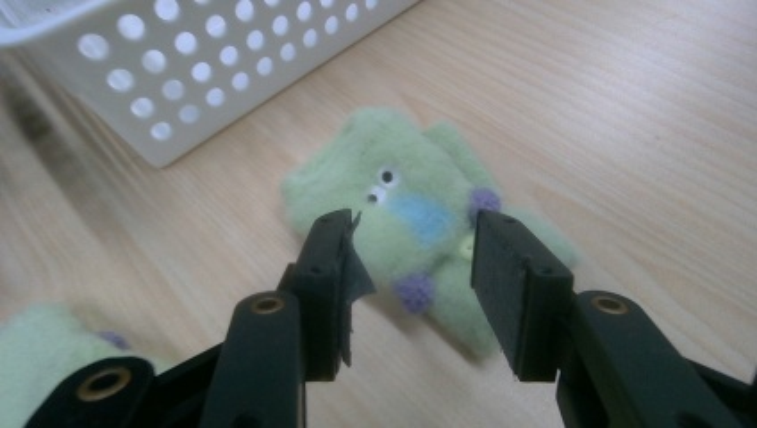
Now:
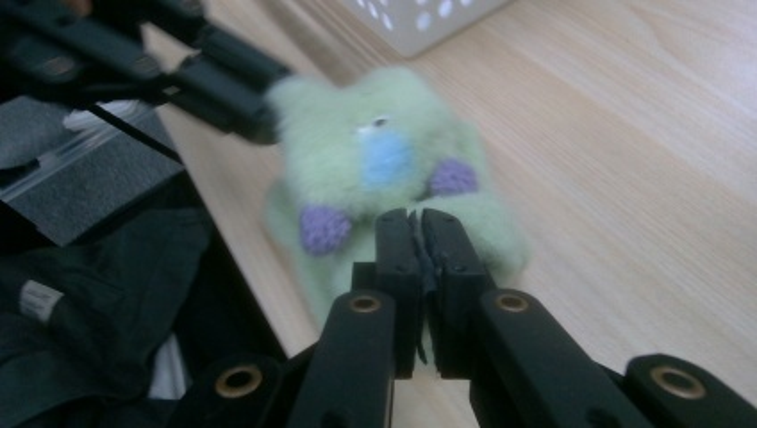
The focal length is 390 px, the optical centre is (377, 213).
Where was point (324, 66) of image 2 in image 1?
[63, 181]
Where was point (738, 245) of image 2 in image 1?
[483, 382]
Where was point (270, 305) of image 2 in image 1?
out of view
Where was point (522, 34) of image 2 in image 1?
[291, 130]
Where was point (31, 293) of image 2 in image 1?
out of view
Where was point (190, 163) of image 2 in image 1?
out of view
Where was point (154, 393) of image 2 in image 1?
out of view
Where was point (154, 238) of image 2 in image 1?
out of view
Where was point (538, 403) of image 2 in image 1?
on the gripper
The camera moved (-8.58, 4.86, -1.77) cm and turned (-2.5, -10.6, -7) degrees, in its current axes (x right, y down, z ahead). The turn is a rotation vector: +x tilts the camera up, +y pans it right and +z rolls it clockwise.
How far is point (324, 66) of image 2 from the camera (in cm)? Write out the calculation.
Same point in image 1: (63, 181)
Lens distortion: small
With the camera's turn undone = (63, 181) rotated by (2.5, 10.6, 7) degrees = (172, 139)
Shift in x = 172 − 324 = -152 px
Pixels from centre = 172 − 377 = -205 px
Depth = (focal length × move right − pixels from centre × move ahead) ÷ shift = (390 × (-8.58) − (-205) × (-1.77)) ÷ (-152) = (-3346.2 − 362.85) ÷ (-152) = -3709.05 ÷ (-152) = 24.4 cm
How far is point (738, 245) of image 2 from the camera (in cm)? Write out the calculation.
Same point in image 1: (483, 382)
Lens distortion: small
With the camera's turn undone = (483, 382) rotated by (2.5, 10.6, 7) degrees = (540, 389)
Shift in x = 540 − 738 = -198 px
Pixels from centre = 540 − 377 = 163 px
Depth = (focal length × move right − pixels from centre × move ahead) ÷ shift = (390 × (-8.58) − 163 × (-1.77)) ÷ (-198) = (-3346.2 − (-288.51)) ÷ (-198) = -3057.69 ÷ (-198) = 15.4 cm
